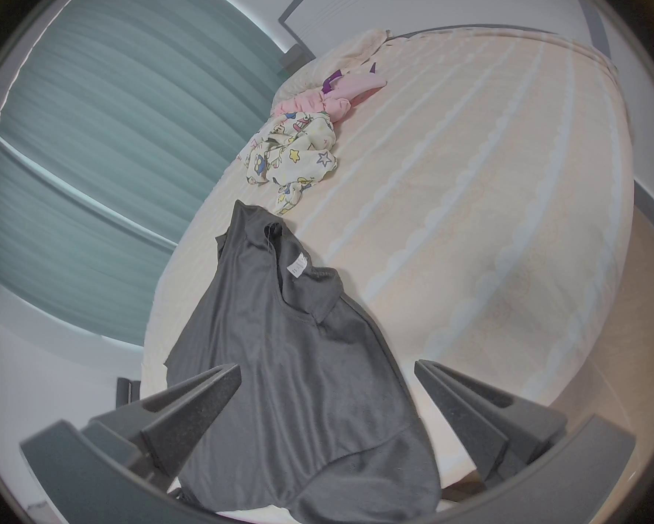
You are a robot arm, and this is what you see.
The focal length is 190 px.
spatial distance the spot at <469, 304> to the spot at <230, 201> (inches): 28
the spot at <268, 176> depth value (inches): 16
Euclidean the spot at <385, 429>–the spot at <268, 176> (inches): 18
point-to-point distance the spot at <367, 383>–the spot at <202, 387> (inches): 5
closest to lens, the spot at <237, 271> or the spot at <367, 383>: spot at <367, 383>
